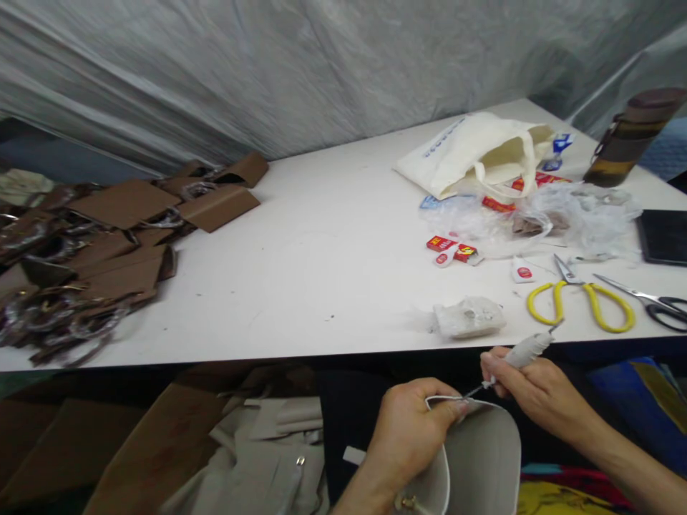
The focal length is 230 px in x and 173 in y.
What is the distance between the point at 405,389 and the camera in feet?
0.80

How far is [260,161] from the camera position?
1.22m

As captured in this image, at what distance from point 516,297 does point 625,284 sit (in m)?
0.16

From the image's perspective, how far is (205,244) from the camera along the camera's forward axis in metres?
0.91

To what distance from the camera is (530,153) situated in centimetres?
45.3

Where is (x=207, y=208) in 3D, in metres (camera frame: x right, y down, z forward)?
(-0.443, -0.221, 0.911)

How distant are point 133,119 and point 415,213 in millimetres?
1460

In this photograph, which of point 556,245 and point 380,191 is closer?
point 556,245

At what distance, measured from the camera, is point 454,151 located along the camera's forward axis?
0.56 meters

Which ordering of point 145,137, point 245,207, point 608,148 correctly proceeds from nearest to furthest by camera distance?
point 608,148
point 245,207
point 145,137

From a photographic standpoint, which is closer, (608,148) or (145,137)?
(608,148)

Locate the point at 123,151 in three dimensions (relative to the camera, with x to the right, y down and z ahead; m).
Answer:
(-1.070, -0.717, 1.461)

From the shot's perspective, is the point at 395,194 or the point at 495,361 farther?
the point at 395,194

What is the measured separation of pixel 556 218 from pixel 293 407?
1042 mm

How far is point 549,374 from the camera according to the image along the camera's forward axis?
182mm

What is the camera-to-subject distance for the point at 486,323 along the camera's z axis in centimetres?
28.4

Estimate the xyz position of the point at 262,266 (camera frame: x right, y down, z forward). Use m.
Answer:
(-0.210, 0.031, 0.697)

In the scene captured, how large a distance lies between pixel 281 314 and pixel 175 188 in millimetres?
1085

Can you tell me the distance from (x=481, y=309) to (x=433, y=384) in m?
0.15

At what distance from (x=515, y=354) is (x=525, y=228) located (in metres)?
0.33

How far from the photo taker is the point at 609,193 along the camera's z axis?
1.125 feet

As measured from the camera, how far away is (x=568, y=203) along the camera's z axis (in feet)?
1.12

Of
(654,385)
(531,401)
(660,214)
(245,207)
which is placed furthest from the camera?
(245,207)
